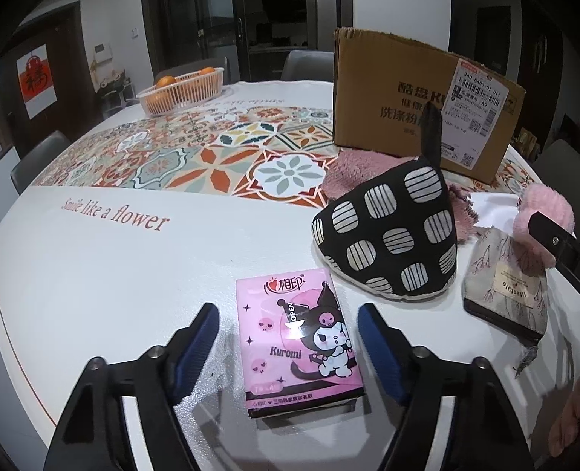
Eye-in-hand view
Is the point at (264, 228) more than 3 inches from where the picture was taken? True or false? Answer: true
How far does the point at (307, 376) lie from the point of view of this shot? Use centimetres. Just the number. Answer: 8.2
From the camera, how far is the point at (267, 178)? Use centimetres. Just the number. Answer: 22.3
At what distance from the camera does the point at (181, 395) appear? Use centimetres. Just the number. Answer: 5.8
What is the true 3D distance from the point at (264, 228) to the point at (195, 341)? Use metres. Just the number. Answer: 0.110
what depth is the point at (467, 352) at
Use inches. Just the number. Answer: 4.0
